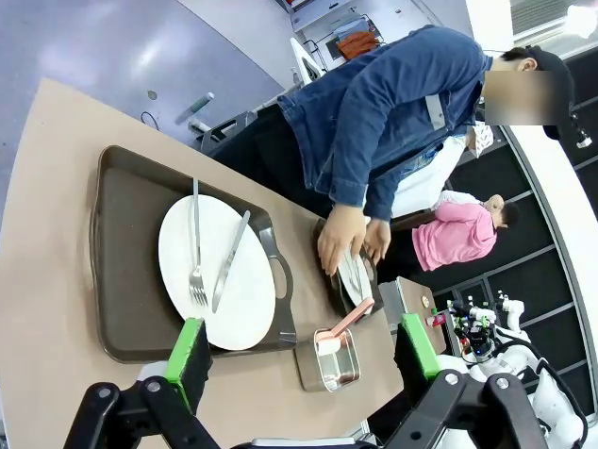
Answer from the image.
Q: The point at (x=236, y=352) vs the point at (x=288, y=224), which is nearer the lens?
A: the point at (x=236, y=352)
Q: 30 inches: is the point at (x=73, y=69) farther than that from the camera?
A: yes
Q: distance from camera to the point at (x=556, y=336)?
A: around 119.7 inches
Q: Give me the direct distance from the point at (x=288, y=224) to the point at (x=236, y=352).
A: around 16.1 inches
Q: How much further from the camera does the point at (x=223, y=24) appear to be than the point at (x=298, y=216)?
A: around 71.4 inches
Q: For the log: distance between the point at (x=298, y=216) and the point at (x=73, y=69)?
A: around 55.8 inches
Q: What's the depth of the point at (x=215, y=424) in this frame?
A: around 15.9 inches
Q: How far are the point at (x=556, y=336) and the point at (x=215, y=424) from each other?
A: around 165.8 inches
